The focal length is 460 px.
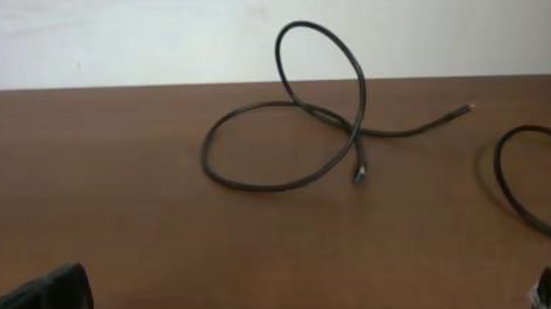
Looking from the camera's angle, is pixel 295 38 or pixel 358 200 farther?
pixel 295 38

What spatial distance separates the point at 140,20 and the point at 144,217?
1.029ft

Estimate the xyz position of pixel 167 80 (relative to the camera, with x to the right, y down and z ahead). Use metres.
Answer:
(-0.151, -0.105, 0.650)

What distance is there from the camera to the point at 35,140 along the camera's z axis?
0.55 metres

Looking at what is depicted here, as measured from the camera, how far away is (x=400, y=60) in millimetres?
589

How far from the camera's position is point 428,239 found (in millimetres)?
345

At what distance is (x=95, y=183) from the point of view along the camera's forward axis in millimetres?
459

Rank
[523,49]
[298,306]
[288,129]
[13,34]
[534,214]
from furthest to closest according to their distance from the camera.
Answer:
[13,34]
[523,49]
[288,129]
[534,214]
[298,306]

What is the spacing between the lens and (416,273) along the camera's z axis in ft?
1.05

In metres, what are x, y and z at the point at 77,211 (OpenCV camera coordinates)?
(-0.175, 0.050, 0.422)

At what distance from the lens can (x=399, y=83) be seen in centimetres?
59.2

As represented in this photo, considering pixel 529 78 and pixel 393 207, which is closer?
pixel 393 207

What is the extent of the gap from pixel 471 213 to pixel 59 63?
577 millimetres

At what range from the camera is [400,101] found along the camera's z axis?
1.799 feet

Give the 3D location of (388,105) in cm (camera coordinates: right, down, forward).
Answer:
(13.7, -6.0, 54.1)

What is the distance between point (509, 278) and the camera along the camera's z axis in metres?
0.31

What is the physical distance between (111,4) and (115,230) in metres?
0.34

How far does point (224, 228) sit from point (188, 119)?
21.2 centimetres

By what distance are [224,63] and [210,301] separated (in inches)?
14.95

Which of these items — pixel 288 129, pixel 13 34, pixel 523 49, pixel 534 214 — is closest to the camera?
pixel 534 214

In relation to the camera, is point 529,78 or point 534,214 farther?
point 529,78

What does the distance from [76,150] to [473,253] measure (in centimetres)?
41.8

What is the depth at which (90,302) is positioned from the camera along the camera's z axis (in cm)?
10.2
